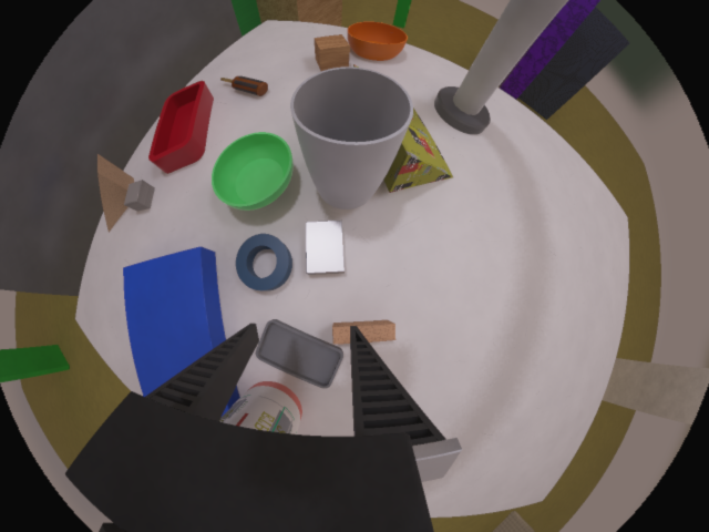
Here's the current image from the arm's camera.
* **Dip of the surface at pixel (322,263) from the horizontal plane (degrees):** 0°
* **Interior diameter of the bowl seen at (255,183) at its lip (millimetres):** 85 millimeters
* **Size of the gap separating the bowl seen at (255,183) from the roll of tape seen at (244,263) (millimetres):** 25 millimeters
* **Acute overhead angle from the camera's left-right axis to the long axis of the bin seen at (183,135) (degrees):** 79°
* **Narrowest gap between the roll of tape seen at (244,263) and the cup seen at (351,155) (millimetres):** 60 millimeters
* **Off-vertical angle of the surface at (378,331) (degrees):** 89°
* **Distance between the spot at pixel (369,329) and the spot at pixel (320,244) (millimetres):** 92 millimeters
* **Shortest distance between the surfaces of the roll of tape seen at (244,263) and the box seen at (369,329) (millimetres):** 64 millimeters
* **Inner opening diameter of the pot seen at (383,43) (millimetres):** 98 millimeters
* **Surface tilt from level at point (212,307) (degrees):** 90°
